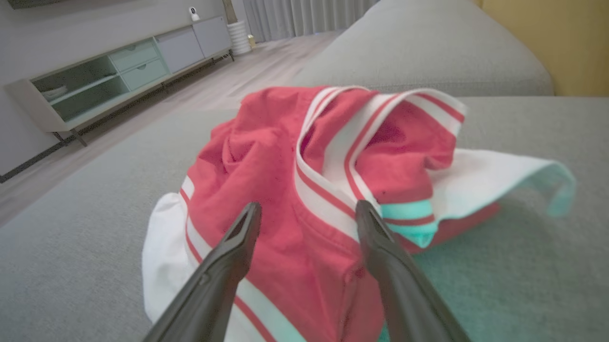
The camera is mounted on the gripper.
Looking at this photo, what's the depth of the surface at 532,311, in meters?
The surface at 532,311 sits about 0.102m away.

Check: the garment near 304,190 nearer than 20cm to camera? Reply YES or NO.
YES.

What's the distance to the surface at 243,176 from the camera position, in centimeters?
Roughly 12.6cm from the viewpoint.

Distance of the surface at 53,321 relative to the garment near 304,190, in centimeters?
About 22.2cm, straight-line.

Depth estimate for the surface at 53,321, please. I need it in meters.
Its depth is about 0.167m.

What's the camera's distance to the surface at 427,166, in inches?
The depth is 4.7in.

